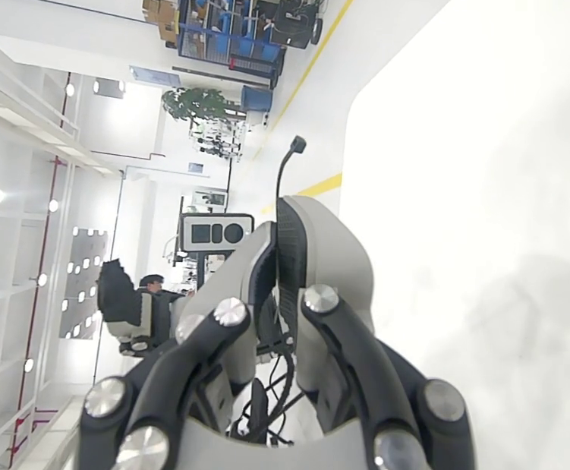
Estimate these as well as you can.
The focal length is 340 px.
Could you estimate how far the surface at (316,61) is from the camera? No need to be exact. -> 3.2 m
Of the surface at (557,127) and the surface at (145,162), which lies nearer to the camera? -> the surface at (557,127)
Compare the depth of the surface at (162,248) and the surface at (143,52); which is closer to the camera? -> the surface at (143,52)
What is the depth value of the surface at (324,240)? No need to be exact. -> 0.1 m
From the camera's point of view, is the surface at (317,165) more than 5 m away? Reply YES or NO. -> NO
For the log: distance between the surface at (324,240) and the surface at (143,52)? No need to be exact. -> 5.3 m
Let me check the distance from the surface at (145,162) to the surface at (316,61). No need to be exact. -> 4.9 m
